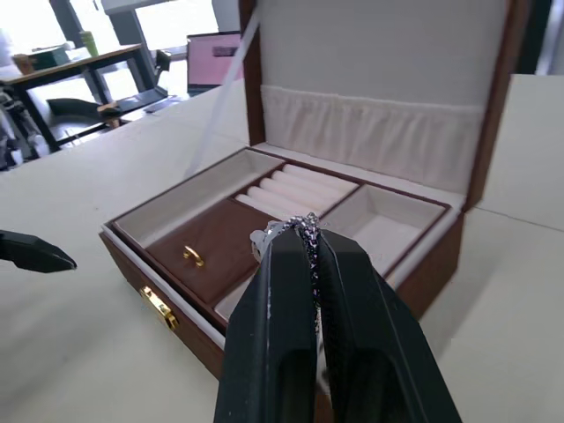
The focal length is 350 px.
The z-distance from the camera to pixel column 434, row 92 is 0.231 meters.
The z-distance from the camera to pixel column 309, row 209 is 0.252 meters.
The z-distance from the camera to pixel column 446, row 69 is 0.222 meters.
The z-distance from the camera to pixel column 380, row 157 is 0.276 meters.
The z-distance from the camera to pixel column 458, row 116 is 0.224 meters.
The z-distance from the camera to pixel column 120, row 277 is 0.315 meters.
